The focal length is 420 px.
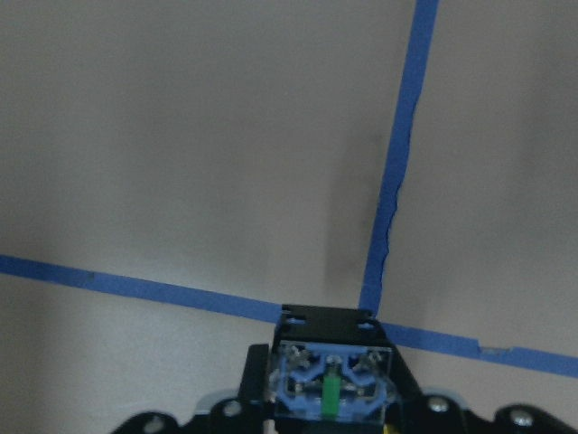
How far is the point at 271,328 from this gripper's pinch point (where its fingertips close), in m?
0.052

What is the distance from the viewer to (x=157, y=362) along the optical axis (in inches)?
8.42

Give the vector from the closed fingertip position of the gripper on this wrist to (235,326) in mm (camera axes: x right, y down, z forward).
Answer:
(-40, -4, 48)

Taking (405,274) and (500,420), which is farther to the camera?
(405,274)

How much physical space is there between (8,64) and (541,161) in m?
0.259

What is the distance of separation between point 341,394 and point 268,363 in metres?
0.027

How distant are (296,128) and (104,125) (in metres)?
0.094

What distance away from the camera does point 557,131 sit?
18.8 centimetres

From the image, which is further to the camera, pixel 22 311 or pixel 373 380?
pixel 22 311

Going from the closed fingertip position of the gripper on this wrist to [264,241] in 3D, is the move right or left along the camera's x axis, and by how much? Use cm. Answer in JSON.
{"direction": "left", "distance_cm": 2.5}

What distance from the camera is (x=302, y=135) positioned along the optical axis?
197mm

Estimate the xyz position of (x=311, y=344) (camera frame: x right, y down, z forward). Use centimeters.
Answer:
(0.6, 3.7, 12.4)

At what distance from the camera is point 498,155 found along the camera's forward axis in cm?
19.1

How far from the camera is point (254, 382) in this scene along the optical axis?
0.129 metres

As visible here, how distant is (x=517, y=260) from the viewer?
0.195m

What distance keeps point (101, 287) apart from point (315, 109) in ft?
0.454

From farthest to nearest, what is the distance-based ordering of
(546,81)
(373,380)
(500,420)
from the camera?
(546,81)
(373,380)
(500,420)

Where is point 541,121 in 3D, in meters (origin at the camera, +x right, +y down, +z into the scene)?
(0.113, -0.044, 0.189)

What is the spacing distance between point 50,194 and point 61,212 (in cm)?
1.0

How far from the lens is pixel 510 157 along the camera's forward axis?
0.627ft

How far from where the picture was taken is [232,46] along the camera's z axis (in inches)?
7.71

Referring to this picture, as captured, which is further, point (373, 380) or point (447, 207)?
point (447, 207)

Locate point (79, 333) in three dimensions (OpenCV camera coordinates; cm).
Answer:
(-10.9, 5.9, 21.6)

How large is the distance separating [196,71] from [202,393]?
15.9 centimetres

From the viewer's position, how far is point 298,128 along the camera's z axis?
0.647ft

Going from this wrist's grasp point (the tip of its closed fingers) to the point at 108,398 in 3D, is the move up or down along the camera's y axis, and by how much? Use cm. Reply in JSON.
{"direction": "down", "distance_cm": 3.6}

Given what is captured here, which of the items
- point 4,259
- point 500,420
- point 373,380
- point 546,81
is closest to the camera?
point 500,420
